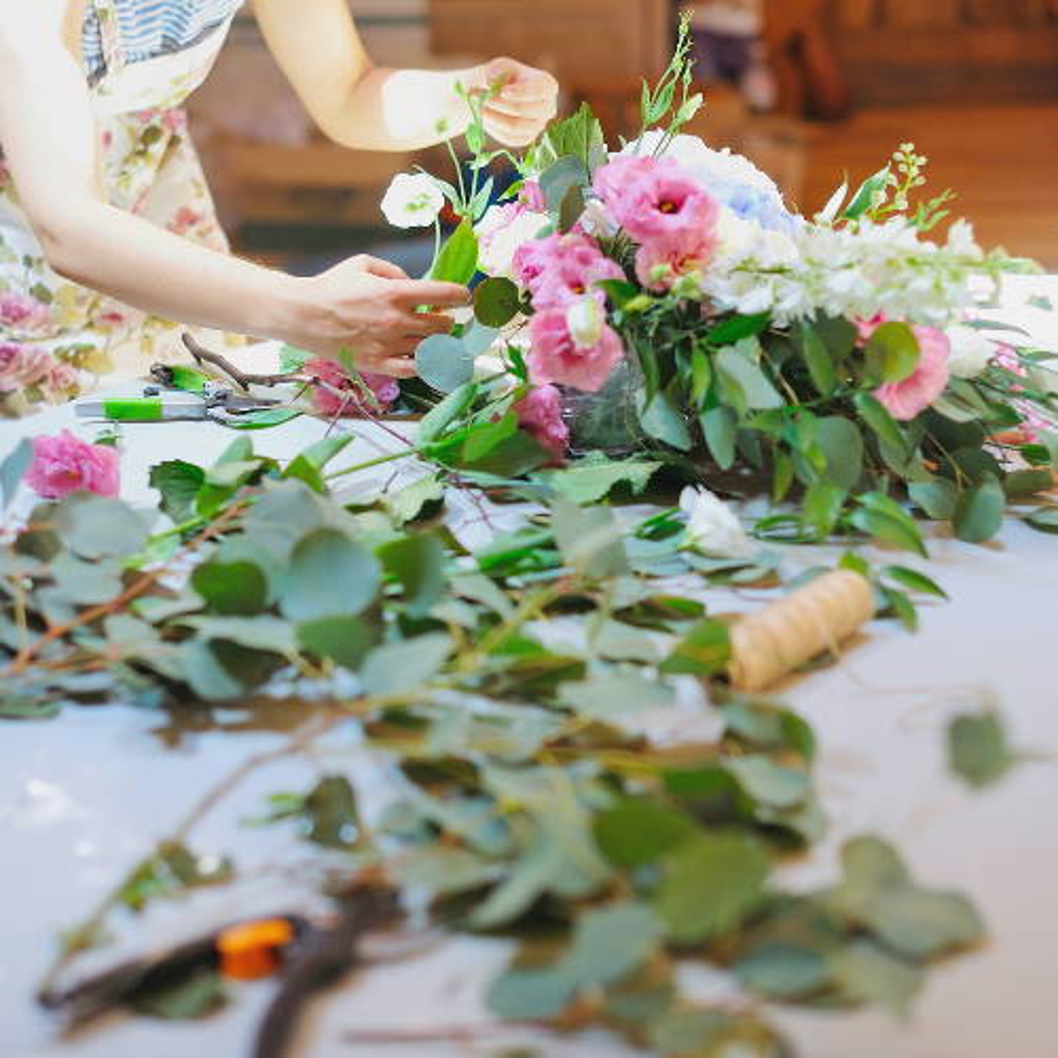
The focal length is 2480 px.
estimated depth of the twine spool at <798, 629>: 147 cm
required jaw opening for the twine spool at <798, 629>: 4 cm
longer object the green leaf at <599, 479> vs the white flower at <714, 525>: The green leaf
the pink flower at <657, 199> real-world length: 9 cm
